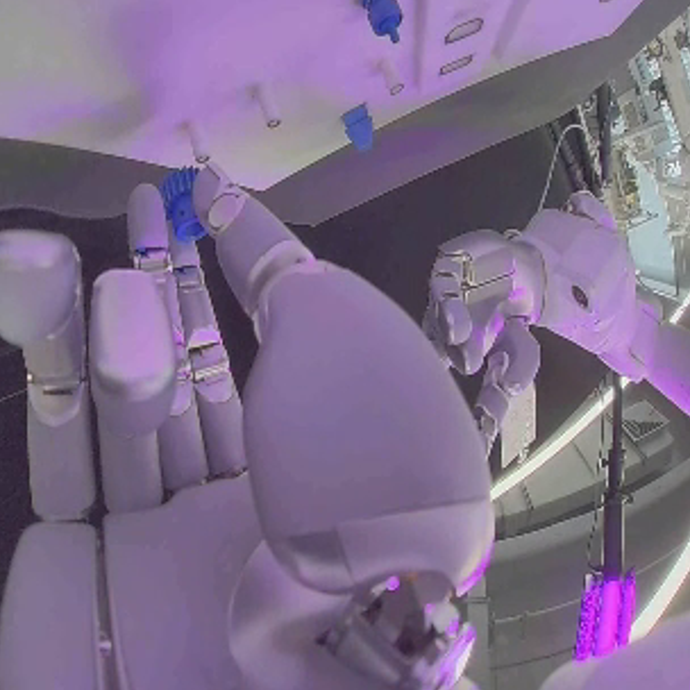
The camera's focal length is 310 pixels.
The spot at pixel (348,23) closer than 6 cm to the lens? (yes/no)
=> no
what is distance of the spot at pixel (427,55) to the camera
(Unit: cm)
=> Around 15.7 cm.
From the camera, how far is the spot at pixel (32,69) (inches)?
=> 1.8 in or so.
